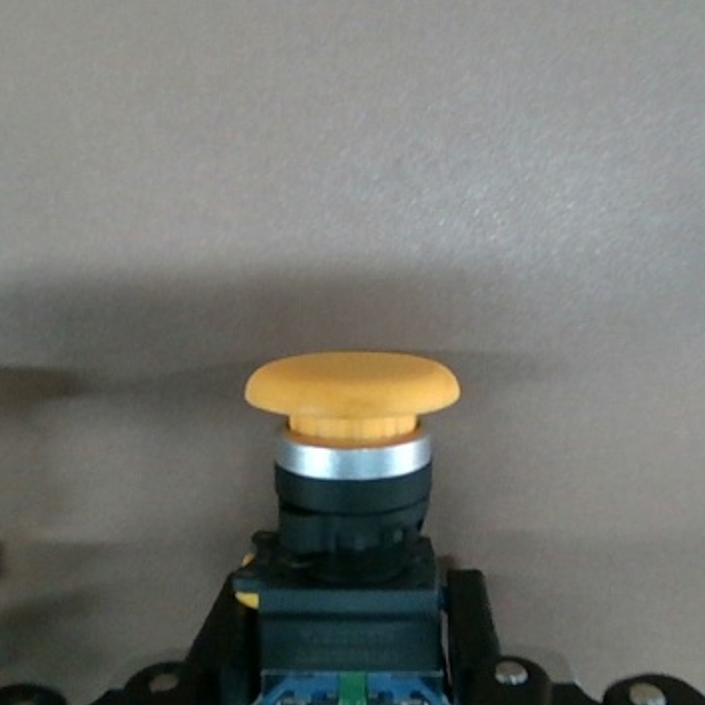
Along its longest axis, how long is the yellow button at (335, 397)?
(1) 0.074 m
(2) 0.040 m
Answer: (2) 0.040 m
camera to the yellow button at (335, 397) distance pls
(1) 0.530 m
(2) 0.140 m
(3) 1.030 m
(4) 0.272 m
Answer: (2) 0.140 m
